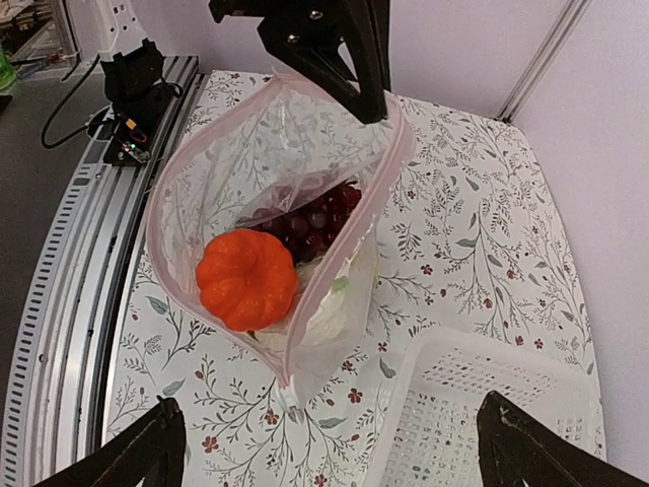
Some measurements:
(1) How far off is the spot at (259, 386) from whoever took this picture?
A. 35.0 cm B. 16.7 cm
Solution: A
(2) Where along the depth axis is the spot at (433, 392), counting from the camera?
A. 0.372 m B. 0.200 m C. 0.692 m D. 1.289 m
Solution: A
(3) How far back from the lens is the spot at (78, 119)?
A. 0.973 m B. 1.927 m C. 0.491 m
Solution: C
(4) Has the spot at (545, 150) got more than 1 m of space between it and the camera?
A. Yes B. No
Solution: B
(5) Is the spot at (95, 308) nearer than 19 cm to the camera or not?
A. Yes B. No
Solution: B
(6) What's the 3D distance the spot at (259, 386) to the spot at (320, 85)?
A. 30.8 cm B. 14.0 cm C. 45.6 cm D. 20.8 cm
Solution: A
